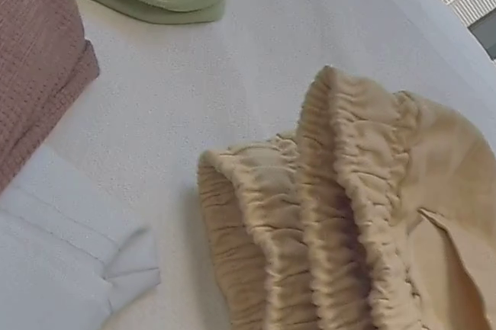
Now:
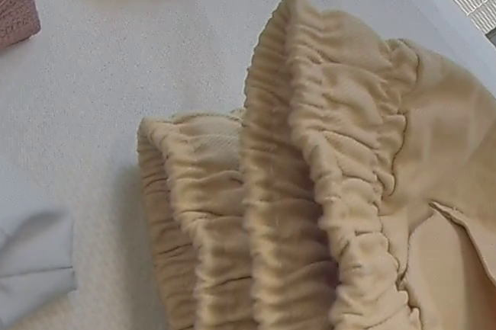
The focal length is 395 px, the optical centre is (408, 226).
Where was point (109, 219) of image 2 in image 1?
[175, 228]
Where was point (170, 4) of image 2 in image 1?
[197, 37]
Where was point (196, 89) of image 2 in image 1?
[226, 114]
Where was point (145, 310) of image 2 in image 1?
[206, 294]
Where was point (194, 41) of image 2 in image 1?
[219, 71]
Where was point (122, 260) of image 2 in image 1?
[187, 258]
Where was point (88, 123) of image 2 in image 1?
[150, 152]
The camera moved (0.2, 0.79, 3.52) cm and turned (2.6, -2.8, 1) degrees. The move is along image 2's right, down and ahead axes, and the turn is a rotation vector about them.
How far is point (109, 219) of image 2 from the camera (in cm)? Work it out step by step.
Match in image 1: (175, 228)
Lens distortion: too large to triangulate
Depth ≈ 7.3 cm
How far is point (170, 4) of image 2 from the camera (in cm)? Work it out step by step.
Match in image 1: (197, 37)
Lens distortion: too large to triangulate
Depth ≈ 11.5 cm
